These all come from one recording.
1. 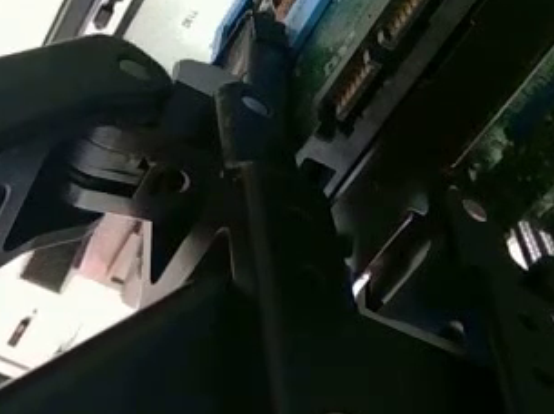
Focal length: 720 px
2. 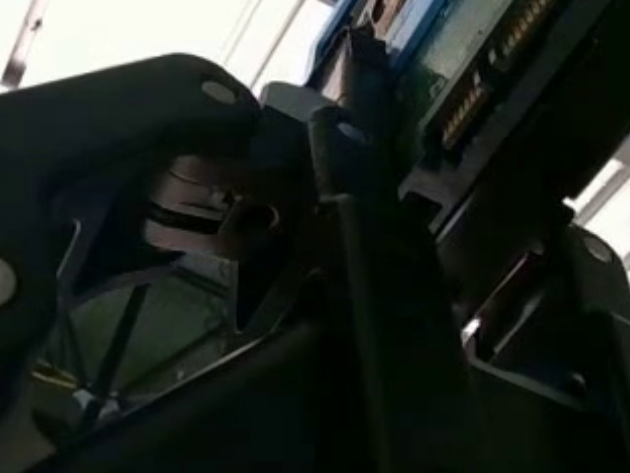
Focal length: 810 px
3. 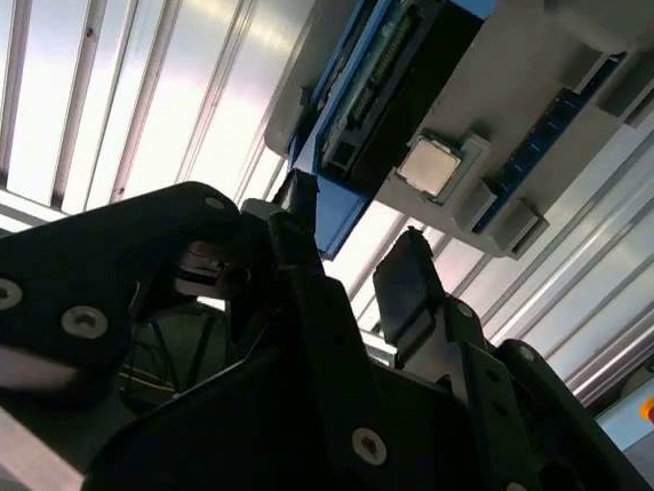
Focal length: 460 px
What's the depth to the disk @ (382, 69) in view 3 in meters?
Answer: Approx. 0.142 m.
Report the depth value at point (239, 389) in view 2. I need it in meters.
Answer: Approx. 0.076 m.
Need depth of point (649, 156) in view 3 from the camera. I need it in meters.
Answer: Approx. 0.320 m.
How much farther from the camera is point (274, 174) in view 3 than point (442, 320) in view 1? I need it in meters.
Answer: 0.211 m.
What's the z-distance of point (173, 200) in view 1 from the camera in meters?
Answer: Approx. 0.111 m.
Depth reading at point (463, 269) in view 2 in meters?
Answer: Approx. 0.129 m.
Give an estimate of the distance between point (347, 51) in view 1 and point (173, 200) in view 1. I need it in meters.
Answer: Approx. 0.043 m.
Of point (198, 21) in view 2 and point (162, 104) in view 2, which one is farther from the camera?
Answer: Point (198, 21) in view 2.
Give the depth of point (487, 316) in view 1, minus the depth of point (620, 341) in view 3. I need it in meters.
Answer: -0.321 m.
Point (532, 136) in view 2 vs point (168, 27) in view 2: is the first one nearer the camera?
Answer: Yes.
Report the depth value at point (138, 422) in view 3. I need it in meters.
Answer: Approx. 0.061 m.
